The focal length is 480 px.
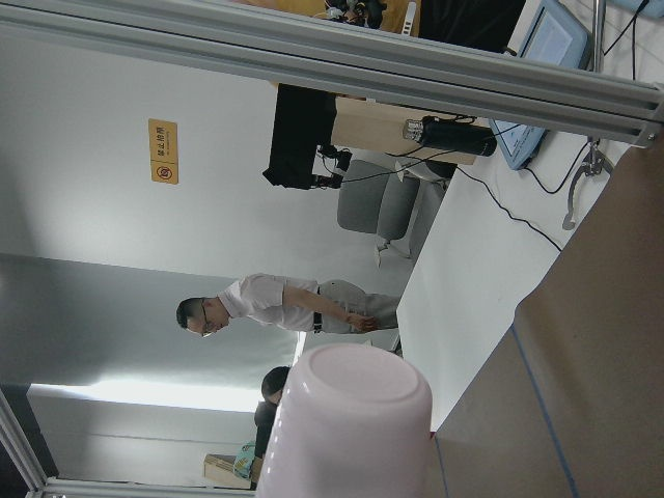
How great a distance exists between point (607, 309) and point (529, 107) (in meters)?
0.276

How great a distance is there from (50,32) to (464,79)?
0.401 meters

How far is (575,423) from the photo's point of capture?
631mm

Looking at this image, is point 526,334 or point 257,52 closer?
point 257,52

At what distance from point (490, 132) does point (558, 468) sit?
0.788 metres

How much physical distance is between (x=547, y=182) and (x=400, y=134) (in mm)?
417

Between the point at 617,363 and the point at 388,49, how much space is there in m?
0.449

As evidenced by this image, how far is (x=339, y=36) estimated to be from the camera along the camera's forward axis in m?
0.459

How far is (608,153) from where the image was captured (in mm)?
773

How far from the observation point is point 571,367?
0.653 metres

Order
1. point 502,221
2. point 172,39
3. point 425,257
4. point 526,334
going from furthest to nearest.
point 425,257
point 502,221
point 526,334
point 172,39

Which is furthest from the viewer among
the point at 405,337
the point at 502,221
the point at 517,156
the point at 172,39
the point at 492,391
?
the point at 405,337

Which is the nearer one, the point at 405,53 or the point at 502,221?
the point at 405,53

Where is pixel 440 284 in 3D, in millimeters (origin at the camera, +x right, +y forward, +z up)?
(321, 1436, -112)

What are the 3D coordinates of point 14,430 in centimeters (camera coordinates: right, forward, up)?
(-65.2, 97.5, -37.3)

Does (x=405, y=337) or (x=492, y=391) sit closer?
(x=492, y=391)

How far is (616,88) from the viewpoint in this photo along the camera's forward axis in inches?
19.84

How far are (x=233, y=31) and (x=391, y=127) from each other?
0.813 metres

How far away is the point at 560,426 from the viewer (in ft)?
2.161

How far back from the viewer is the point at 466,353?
47.62 inches

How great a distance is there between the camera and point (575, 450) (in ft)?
2.051

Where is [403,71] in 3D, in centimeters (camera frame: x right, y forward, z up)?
(7.1, 48.5, 17.8)

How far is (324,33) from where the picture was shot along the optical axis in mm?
457
